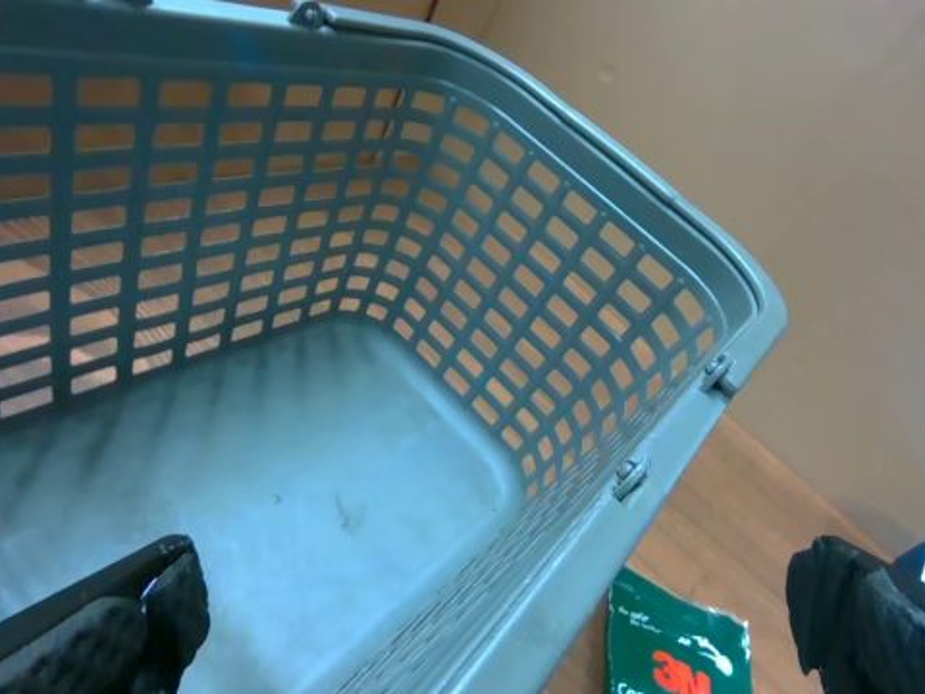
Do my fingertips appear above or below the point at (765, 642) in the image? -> Above
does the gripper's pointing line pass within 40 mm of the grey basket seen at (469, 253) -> Nope
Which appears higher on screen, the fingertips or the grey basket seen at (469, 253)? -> The grey basket seen at (469, 253)
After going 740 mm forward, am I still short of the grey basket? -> Nope
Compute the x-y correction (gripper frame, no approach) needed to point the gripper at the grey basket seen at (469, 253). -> Left by 28 mm, down by 73 mm
